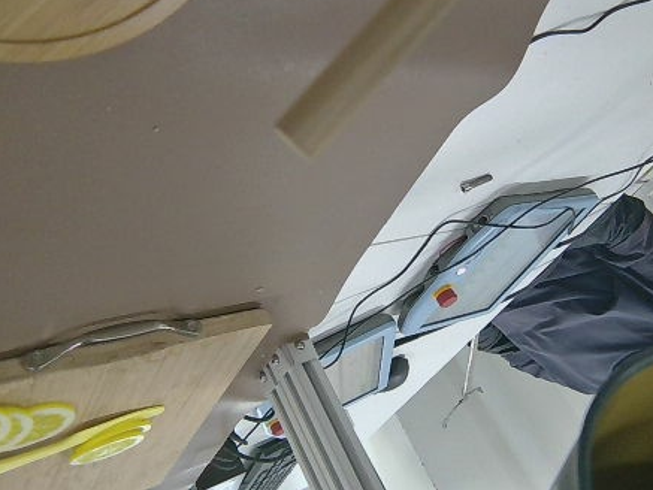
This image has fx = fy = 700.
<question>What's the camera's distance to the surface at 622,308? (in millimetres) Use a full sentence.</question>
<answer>The camera depth at the surface at 622,308 is 1489 millimeters.</answer>
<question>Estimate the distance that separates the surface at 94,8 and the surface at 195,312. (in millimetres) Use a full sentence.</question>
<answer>The surface at 195,312 lies at a distance from the surface at 94,8 of about 288 millimeters.</answer>
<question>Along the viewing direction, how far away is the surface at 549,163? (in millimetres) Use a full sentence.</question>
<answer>From where the picture was taken, the surface at 549,163 is about 867 millimeters away.</answer>
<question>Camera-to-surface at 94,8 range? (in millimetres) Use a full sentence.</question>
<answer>Measured from the camera, the surface at 94,8 is 256 millimeters away.</answer>
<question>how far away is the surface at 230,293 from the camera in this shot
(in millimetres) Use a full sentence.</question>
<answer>Looking through the camera, the surface at 230,293 is about 512 millimeters away.</answer>
